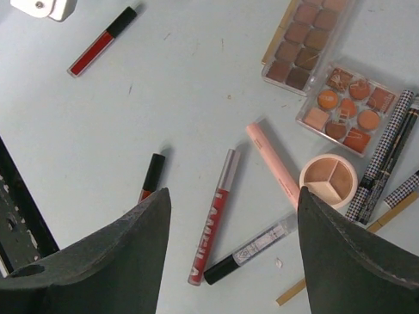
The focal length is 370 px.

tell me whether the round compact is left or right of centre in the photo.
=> Right.
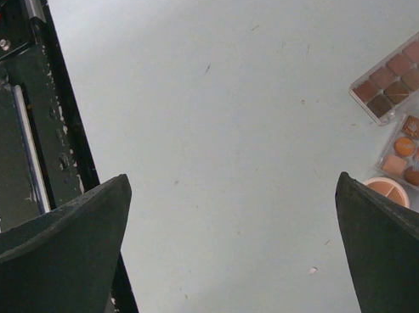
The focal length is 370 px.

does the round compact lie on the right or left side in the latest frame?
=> Right.
